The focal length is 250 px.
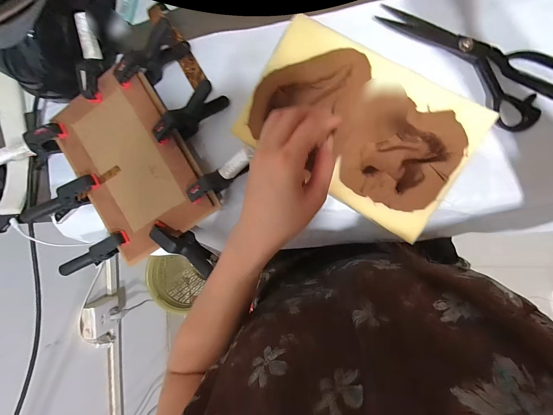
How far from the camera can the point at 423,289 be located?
21.1cm

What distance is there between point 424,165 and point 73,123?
488mm

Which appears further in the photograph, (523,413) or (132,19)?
(132,19)

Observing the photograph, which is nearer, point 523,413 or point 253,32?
point 523,413

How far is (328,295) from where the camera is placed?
0.818ft

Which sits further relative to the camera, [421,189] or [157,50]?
[157,50]

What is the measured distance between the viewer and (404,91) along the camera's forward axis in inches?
11.21

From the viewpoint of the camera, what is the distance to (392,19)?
0.332 meters

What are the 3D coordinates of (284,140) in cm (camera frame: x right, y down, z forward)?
(0.7, -5.6, 21.3)

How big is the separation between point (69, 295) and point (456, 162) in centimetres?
86.3

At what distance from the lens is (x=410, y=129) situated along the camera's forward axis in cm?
29.4

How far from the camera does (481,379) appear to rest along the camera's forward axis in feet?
0.475

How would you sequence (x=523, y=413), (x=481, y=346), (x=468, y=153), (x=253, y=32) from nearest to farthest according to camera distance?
(x=523, y=413), (x=481, y=346), (x=468, y=153), (x=253, y=32)

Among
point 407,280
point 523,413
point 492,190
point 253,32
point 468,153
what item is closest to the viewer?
point 523,413

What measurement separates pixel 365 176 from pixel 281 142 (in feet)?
0.411

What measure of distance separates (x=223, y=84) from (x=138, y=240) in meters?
0.264

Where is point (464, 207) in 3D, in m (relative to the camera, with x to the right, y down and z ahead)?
(0.248, 0.000, 0.334)

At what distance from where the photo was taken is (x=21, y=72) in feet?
1.187

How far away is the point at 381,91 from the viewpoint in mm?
289

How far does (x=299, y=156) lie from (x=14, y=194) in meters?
0.511

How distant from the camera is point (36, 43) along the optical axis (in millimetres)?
339

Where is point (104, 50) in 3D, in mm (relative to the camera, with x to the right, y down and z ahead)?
(-245, -224, 361)

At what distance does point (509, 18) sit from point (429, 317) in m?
0.391
